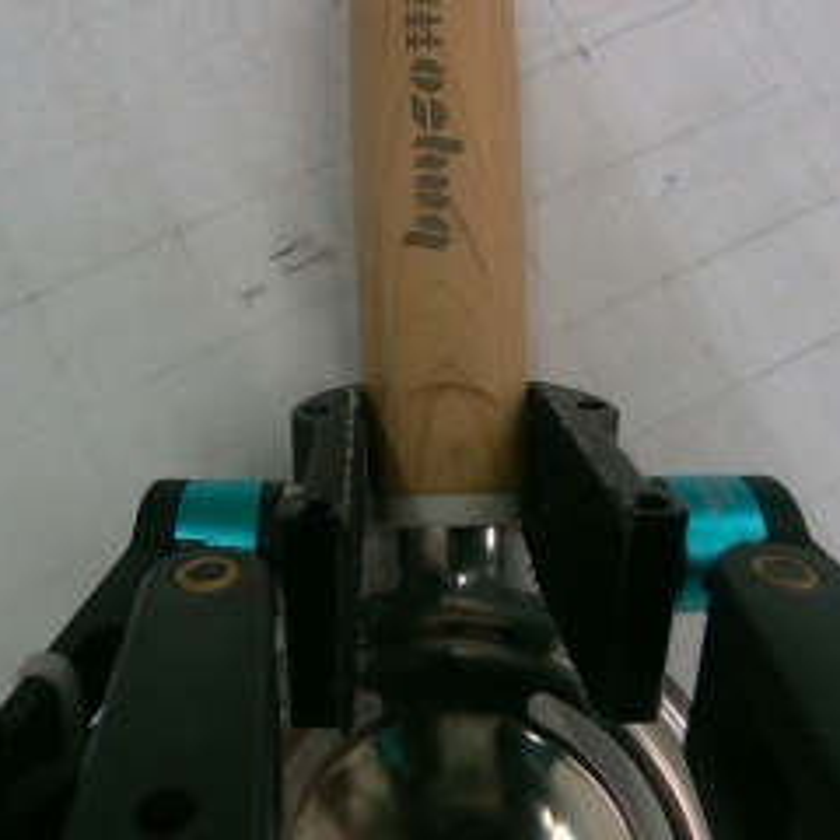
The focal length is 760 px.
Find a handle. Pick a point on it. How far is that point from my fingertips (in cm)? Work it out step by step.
Where the fingertips would meet: at (426, 463), depth ≈ 11.2 cm
Handle: at (435, 127), depth ≈ 8.8 cm
Forward = object depth - fingertip depth = 8.8 - 11.2 = -2.4 cm
Right of the fingertips ≈ -0.1 cm
Down from the fingertips ≈ -4.0 cm
Straight-line distance = √(forward² + right² + down²) = √((-2.4)² + (-0.1)² + (-4.0)²) = 4.7 cm
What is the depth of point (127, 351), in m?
0.12
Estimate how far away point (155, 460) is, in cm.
11.3
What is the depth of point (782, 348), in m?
0.12
